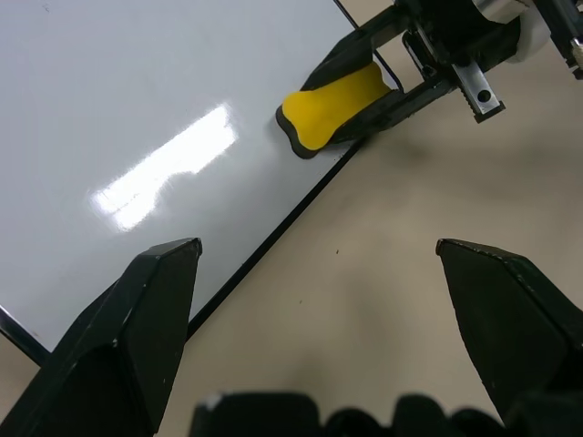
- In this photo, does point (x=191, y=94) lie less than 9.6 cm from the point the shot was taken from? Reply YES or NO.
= NO.
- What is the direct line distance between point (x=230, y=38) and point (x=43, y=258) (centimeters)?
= 15.0
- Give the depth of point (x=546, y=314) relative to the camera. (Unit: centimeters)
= 6.3
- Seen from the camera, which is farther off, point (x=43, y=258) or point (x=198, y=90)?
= point (x=198, y=90)
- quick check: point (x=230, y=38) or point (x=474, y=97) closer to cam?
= point (x=474, y=97)
